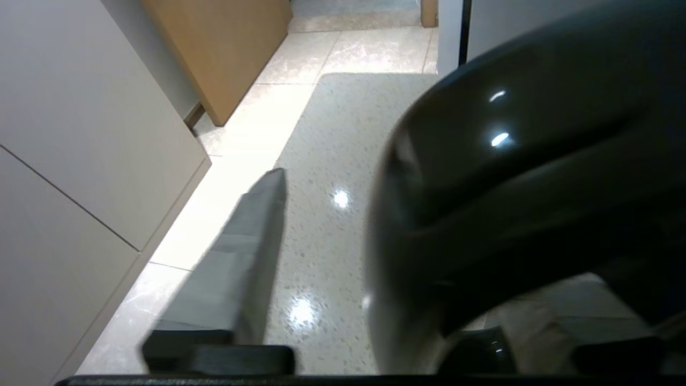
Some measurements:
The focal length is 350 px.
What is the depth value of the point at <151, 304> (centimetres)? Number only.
135.1
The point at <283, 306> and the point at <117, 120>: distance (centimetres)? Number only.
112.6
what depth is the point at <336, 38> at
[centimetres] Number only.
235.7
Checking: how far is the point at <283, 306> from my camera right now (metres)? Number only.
0.285
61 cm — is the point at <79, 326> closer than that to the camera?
No.
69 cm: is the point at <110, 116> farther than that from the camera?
Yes.
